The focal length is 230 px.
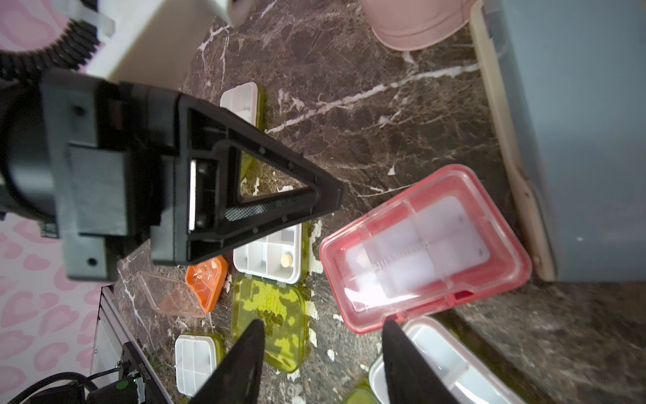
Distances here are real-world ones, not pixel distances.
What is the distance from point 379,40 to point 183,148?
0.577 feet

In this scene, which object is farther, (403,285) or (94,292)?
(94,292)

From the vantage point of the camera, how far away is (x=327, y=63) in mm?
214

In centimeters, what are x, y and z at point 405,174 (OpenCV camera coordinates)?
(6.2, -2.0, 16.6)

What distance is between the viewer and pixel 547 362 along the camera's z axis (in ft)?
0.39

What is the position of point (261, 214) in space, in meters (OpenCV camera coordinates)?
(-0.029, 0.005, 0.111)

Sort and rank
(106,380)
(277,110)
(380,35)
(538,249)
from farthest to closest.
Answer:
1. (106,380)
2. (277,110)
3. (380,35)
4. (538,249)

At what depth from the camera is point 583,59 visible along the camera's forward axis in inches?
3.02

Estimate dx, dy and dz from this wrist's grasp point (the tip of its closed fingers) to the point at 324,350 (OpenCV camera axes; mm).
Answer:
(3, 68, 99)

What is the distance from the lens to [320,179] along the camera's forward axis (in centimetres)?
11.3

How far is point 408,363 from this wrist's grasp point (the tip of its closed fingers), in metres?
0.04

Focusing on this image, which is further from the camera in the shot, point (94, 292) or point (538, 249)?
point (94, 292)

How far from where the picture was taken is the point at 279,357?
8.70 inches

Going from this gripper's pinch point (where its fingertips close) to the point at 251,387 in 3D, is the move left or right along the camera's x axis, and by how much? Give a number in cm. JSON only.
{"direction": "left", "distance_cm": 2.5}

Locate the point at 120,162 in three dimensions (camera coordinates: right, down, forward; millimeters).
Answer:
(-62, -12, 70)

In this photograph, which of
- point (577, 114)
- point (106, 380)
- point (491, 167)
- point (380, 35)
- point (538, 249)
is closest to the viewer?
point (577, 114)

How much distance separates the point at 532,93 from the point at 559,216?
0.04 meters

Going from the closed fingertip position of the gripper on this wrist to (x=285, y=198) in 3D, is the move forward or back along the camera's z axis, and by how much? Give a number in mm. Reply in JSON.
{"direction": "forward", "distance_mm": 21}

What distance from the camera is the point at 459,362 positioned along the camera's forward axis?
126 millimetres

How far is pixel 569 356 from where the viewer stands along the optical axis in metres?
0.11

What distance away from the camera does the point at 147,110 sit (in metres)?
0.08

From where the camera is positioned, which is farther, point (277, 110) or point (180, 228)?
point (277, 110)

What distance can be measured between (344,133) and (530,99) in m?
0.13

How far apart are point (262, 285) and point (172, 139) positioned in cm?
19.0

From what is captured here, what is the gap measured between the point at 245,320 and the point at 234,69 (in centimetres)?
29.4

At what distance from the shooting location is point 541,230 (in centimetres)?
9.7

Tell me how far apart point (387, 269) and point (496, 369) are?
3.00 inches
